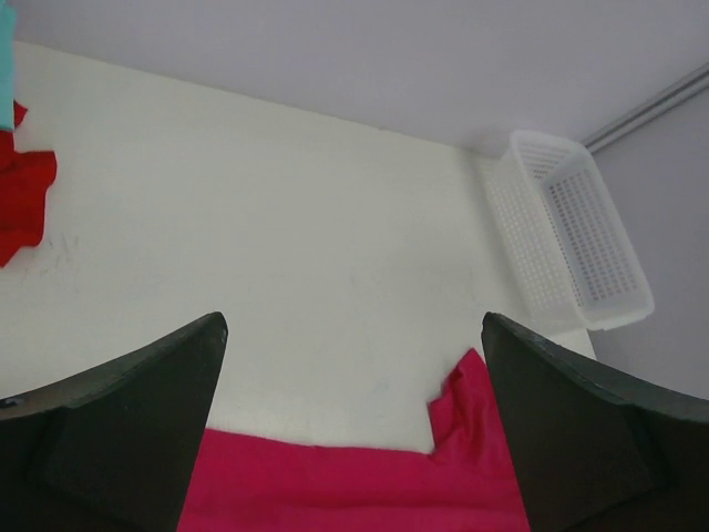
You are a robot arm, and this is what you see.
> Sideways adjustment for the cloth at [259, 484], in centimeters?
left 9.0
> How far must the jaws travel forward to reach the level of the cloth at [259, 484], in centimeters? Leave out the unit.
2.1
